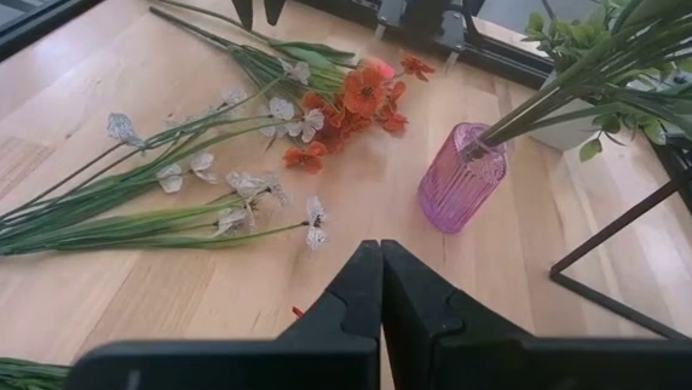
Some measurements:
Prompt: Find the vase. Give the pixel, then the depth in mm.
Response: column 460, row 179, 290 mm

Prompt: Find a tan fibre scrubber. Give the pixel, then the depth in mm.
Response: Not visible.

